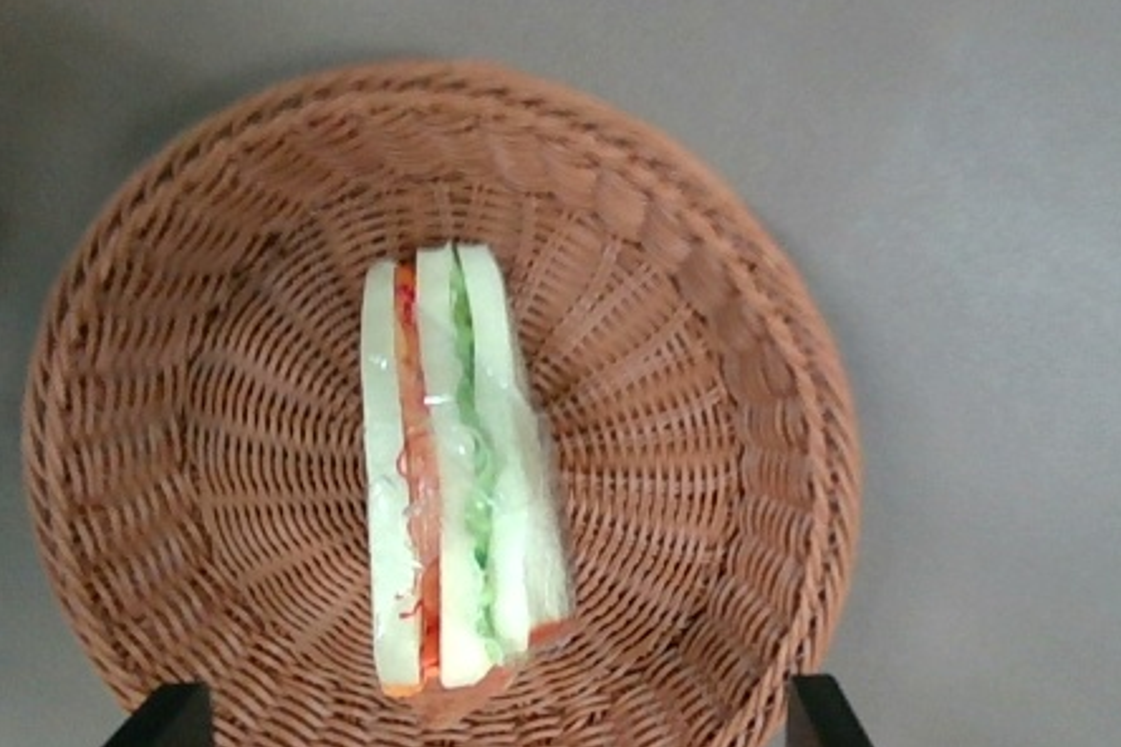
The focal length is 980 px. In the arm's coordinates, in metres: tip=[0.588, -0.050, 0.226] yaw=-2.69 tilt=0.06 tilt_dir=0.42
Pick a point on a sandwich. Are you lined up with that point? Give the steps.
Sandwich: at (465, 548)
Going straight down, the gripper lands at: (632, 417)
Offset right in the image ≈ -0.043 m
Offset up in the image ≈ -0.019 m
Image right, in the arm's axes = (cos(yaw), sin(yaw)) = (cos(-2.69), sin(-2.69)) = (-0.900, -0.436)
Image up, in the arm's axes = (-sin(yaw), cos(yaw)) = (0.436, -0.900)
Move = offset right × image right + offset up × image up = -0.043 × (-0.900, -0.436) + (-0.019) × (0.436, -0.900) = (0.030, 0.036) m
New position = tip + move = (0.588, -0.050) + (0.030, 0.036) = (0.618, -0.014) m
Length of the move = √(0.030² + 0.036²) = 0.047 m
Lined up (within 0.02 m)? 0.047 ≥ 0.02, so no
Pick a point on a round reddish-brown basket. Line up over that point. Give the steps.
Round reddish-brown basket: at (198, 480)
Going straight down, the gripper lands at: (632, 417)
Offset right in the image ≈ -0.174 m
Offset up in the image ≈ -0.029 m
Image right, in the arm's axes = (cos(yaw), sin(yaw)) = (cos(-2.69), sin(-2.69)) = (-0.900, -0.436)
Image up, in the arm's axes = (-sin(yaw), cos(yaw)) = (0.436, -0.900)
Move = offset right × image right + offset up × image up = -0.174 × (-0.900, -0.436) + (-0.029) × (0.436, -0.900) = (0.144, 0.102) m
New position = tip + move = (0.588, -0.050) + (0.144, 0.102) = (0.732, 0.052) m
Length of the move = √(0.144² + 0.102²) = 0.176 m
Lined up before moving (within 0.02 m)? 0.176 ≥ 0.02, so no
